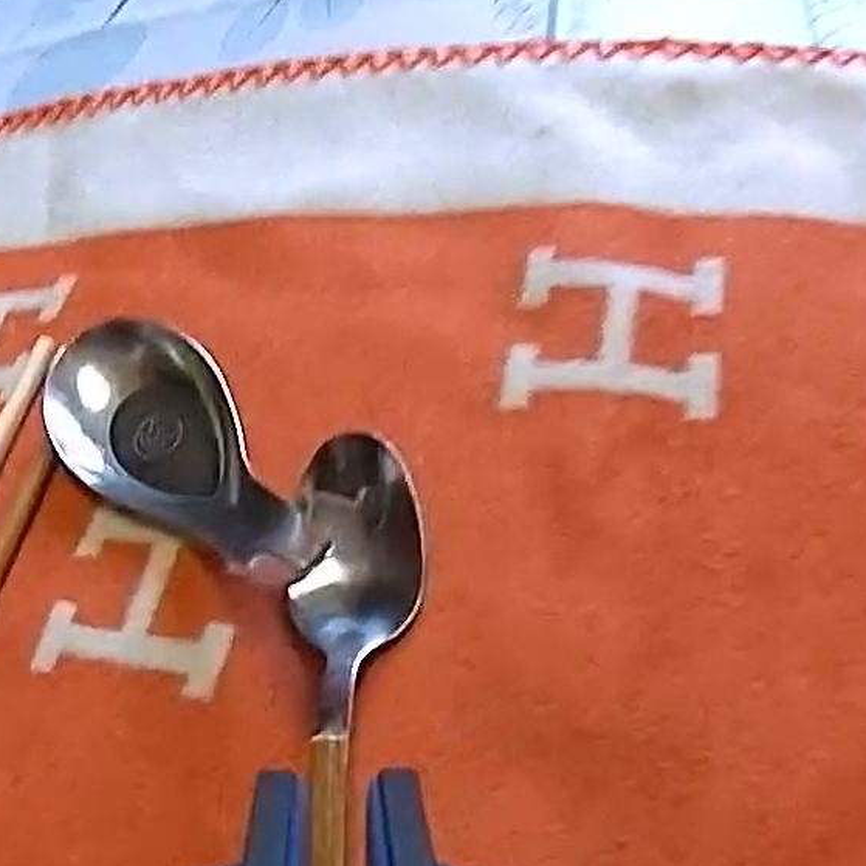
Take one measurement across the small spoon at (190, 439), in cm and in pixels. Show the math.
Real size ≈ 3.6 cm
Edges: (147, 520), (223, 380)
Size in pixels = √((223 - 147)² + (520 - 380)²) = 159 px
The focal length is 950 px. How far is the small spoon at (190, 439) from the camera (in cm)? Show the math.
Depth = focal length · real size / size in pixels = 950 · 3.6 / 159 = 21.5 cm
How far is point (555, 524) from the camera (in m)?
0.18
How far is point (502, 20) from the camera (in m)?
0.27
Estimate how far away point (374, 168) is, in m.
0.24
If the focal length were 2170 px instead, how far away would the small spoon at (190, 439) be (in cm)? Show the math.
Depth = focal length · real size / size in pixels = 2170 · 3.6 / 159 = 49.1 cm
